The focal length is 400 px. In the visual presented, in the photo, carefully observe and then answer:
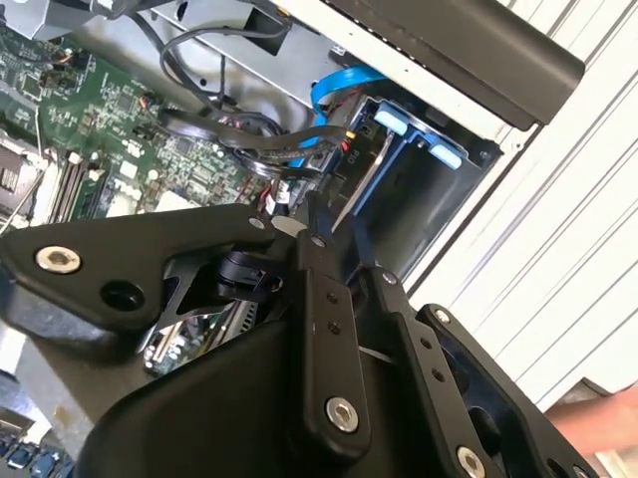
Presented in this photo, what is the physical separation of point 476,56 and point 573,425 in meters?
0.54

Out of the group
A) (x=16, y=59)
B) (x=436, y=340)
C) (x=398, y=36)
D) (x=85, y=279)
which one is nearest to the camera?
(x=85, y=279)

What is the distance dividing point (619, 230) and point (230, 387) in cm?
40.3

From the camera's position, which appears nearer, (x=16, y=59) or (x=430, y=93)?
(x=430, y=93)

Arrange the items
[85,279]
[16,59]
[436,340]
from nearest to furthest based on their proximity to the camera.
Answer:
[85,279]
[436,340]
[16,59]

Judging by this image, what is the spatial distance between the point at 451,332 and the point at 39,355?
0.313 feet

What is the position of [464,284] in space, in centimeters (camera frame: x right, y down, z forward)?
(14.3, 4.6, 38.6)

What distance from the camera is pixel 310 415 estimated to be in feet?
0.20

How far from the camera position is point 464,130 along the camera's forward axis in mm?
190

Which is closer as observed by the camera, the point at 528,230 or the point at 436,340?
the point at 436,340

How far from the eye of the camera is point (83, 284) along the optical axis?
0.07m

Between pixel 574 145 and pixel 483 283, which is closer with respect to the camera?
pixel 574 145

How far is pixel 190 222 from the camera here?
0.10 meters

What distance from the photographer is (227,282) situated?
0.11m

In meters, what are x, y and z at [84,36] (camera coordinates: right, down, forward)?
(-0.193, -0.167, 0.324)

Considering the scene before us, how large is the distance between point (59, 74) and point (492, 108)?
0.34 metres

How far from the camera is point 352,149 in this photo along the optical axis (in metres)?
0.20

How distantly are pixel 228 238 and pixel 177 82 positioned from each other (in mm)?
273

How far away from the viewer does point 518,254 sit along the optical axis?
368mm

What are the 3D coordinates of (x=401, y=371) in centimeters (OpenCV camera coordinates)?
(1.8, 2.9, 8.6)

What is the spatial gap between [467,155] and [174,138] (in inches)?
9.74

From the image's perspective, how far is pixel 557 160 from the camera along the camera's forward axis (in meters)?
0.34

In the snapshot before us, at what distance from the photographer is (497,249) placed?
36.9 cm
